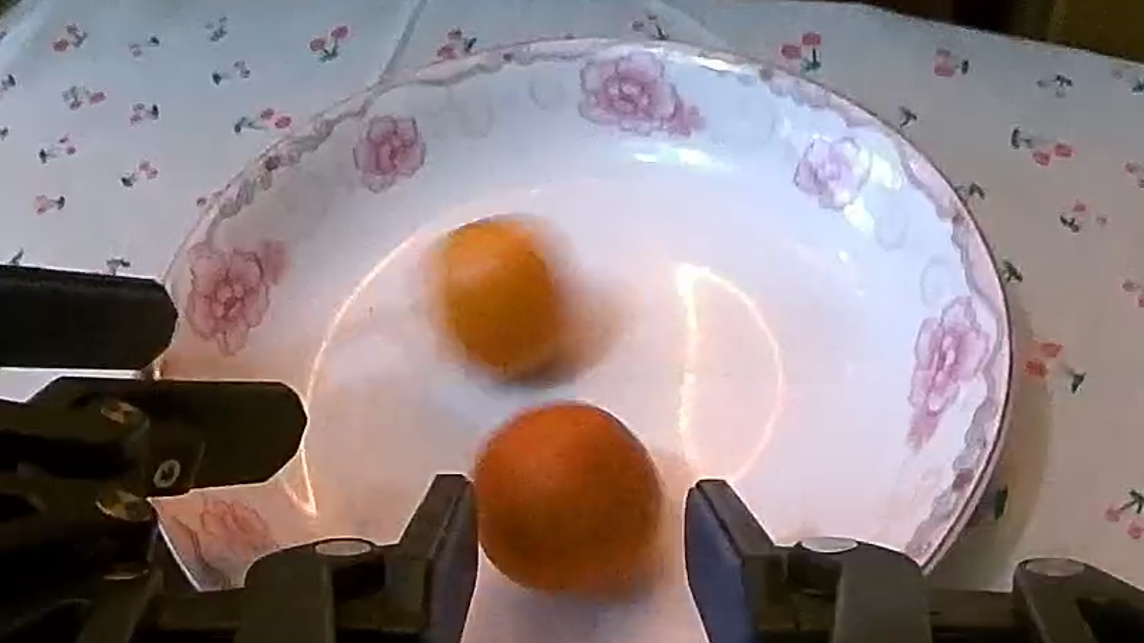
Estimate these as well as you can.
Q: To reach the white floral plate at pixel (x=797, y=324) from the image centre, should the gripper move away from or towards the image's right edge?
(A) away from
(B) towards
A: (B) towards
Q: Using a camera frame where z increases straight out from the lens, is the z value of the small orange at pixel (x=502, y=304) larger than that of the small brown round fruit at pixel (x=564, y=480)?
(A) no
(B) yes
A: (B) yes
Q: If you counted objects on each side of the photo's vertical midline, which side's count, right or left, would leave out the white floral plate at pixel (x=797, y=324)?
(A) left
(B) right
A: (A) left
